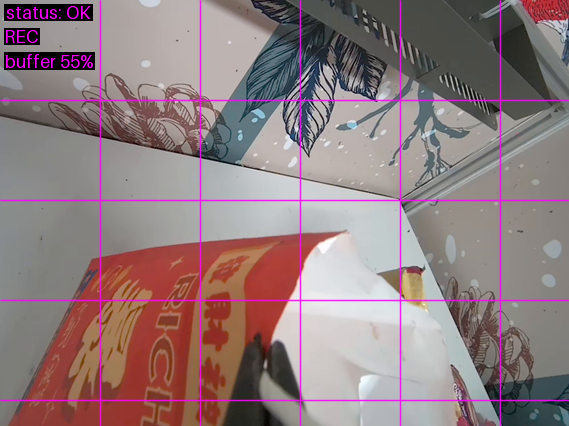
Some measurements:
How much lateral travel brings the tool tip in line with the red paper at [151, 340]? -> 1.7 inches to the left.
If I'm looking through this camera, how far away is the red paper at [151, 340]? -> Approximately 5.2 inches.
